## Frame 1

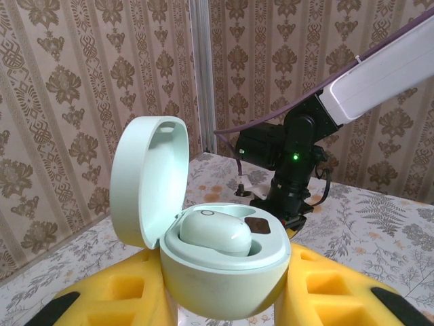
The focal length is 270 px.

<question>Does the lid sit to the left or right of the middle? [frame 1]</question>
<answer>left</answer>
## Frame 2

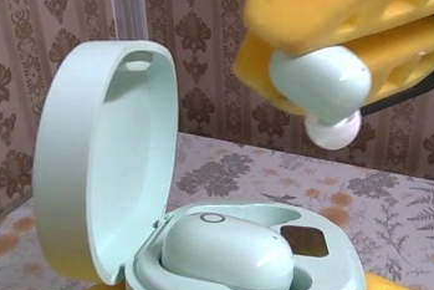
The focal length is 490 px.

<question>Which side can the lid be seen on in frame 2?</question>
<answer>left</answer>
